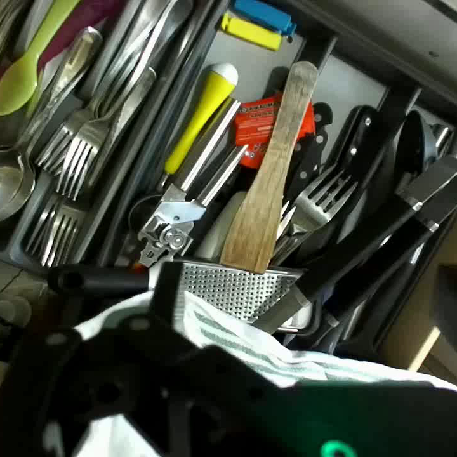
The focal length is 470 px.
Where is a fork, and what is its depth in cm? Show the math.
Location: (321, 200)
Edges: (294, 202), (318, 228)
Size in the image = sqrt((318 - 294)^2 + (228 - 202)^2) = 35 px
True size: about 3.9 cm
Distance from the camera = focal length * true size / size in the image = 470 * 3.9 / 35 = 52.4 cm
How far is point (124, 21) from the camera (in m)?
0.381
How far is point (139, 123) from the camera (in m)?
0.414
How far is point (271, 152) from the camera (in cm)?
45.3
